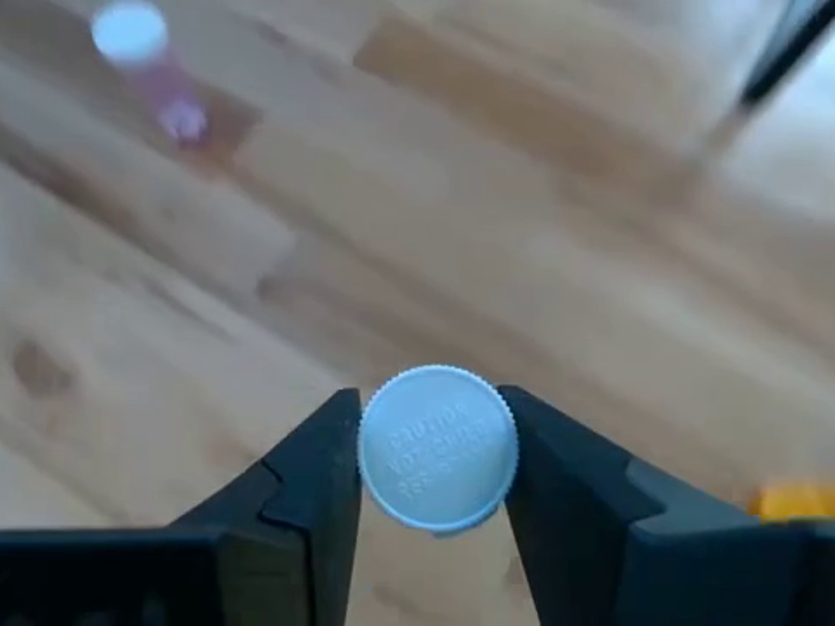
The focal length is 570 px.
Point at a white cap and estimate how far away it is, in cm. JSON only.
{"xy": [437, 433], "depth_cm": 9.3}
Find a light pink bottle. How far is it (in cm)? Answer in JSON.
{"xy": [152, 84], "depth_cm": 22.9}
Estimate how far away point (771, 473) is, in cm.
21.9
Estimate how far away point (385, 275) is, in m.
0.24
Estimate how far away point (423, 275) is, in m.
0.24
